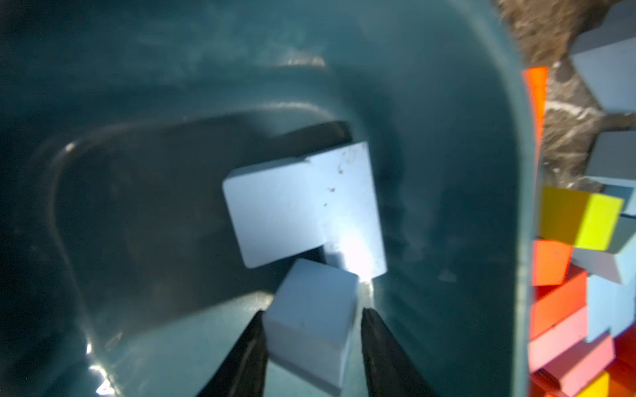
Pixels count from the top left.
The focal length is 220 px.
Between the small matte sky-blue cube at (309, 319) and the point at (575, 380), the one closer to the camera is the small matte sky-blue cube at (309, 319).
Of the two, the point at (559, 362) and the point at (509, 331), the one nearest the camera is the point at (509, 331).
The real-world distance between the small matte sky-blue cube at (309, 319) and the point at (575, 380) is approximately 25.6cm.
